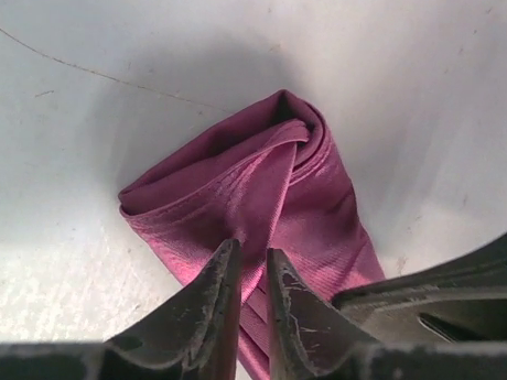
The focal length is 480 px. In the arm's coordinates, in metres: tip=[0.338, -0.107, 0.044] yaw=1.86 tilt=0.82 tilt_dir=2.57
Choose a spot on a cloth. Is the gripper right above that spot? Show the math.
Cloth: pixel (254, 185)
Spot straight below the gripper: (214, 236)
Gap right in the image ≈ 0.016 m
Gap up in the image ≈ 0.015 m
Image right, in the arm's axes = (cos(yaw), sin(yaw)) = (cos(1.86), sin(1.86)) = (-0.285, 0.958)
Image up, in the arm's axes = (-sin(yaw), cos(yaw)) = (-0.958, -0.285)
Move = gap right · image right + gap up · image up = 0.016 · (-0.285, 0.958) + 0.015 · (-0.958, -0.285) = (-0.019, 0.011) m
Target = tip + move = (0.338, -0.107) + (-0.019, 0.011) = (0.319, -0.096) m
Length of the move = √((-0.019)² + 0.011²) = 0.022 m
Lined up (within 0.02 m)? 0.022 ≥ 0.02, so no
